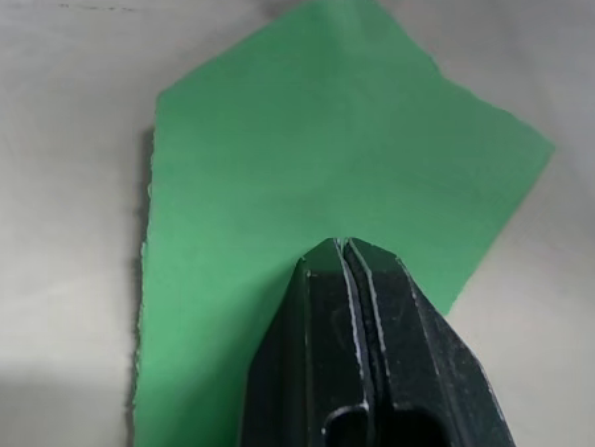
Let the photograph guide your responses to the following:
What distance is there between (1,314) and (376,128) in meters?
0.08

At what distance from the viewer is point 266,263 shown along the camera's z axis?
9.4 cm

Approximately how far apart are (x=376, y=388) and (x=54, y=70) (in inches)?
4.05

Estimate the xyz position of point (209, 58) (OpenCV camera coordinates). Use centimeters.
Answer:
(-2.2, -4.1, 13.0)

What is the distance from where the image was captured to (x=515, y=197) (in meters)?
0.12

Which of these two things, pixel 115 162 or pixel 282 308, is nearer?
pixel 282 308

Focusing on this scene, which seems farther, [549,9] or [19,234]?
[549,9]

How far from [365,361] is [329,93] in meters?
0.07

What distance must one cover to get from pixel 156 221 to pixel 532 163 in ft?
0.30

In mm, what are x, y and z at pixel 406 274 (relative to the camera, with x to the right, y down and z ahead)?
(17, 8, 80)

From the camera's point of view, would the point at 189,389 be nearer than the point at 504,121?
Yes

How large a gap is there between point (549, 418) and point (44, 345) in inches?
3.47

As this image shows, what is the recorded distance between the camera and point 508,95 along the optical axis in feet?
0.47

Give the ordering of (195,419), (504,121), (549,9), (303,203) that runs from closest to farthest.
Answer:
(195,419), (303,203), (504,121), (549,9)

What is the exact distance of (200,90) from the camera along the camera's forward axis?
0.12 meters

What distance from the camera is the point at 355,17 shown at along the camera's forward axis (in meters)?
0.15

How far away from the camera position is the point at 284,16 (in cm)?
14.2

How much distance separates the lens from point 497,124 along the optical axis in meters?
0.13

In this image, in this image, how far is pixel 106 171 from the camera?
105 mm

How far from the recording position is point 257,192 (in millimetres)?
102

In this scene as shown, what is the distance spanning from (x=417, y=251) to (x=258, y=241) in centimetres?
3.2

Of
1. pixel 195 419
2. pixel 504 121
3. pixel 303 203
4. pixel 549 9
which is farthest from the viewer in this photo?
pixel 549 9

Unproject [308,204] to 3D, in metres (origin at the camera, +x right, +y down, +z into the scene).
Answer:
(0.002, -0.004, 0.104)
